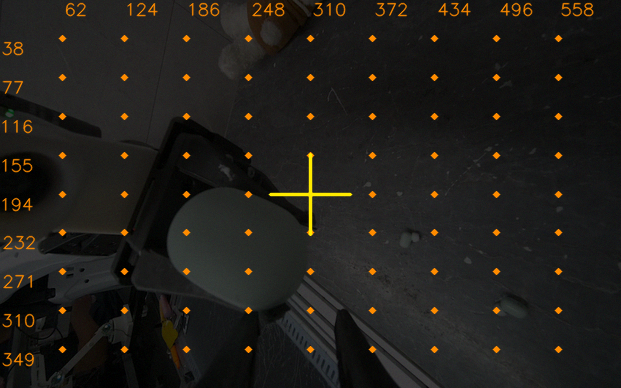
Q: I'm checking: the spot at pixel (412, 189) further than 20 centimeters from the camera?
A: yes
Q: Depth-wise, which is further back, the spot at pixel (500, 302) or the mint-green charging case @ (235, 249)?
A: The spot at pixel (500, 302) is the farther one.
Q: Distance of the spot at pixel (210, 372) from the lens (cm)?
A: Its depth is about 6.1 centimeters.
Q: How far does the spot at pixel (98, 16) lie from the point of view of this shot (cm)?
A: Its depth is about 46.9 centimeters.
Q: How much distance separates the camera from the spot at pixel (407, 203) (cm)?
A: Its depth is about 31.9 centimeters.
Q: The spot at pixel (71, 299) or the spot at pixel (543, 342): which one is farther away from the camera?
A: The spot at pixel (71, 299) is the more distant one.
